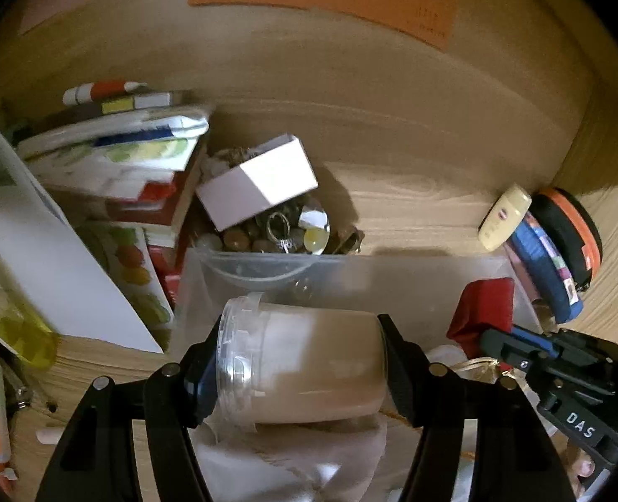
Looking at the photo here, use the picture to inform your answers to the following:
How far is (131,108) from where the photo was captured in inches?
4.24

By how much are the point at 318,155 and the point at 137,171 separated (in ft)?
0.542

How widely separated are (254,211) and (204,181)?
3.7cm

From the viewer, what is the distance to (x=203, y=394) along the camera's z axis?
0.223ft

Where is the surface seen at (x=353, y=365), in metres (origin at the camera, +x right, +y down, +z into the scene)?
(0.017, 0.044, 0.091)

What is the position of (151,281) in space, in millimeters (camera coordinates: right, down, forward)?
(-99, 19, 138)

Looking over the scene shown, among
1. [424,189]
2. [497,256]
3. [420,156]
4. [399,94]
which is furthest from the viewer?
[497,256]

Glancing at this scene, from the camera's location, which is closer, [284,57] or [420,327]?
[284,57]

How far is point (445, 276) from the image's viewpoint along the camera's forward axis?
184 mm

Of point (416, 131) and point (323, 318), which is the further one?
point (416, 131)

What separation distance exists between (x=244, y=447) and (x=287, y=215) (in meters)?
0.150

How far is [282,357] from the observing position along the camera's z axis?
8.9 centimetres

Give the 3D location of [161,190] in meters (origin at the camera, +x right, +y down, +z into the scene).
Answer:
(-0.060, -0.025, 0.091)

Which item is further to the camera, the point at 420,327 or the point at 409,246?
the point at 409,246

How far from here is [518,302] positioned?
0.532 ft

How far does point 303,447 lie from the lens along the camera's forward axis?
9.0 centimetres

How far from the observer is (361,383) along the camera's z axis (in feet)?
0.294

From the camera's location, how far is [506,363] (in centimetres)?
11.5

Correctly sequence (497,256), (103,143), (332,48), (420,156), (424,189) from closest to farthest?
(103,143), (332,48), (420,156), (424,189), (497,256)

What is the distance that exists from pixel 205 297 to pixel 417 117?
0.760ft

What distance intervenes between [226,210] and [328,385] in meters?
0.118

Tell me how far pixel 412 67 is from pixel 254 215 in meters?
0.181

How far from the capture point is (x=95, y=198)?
74mm
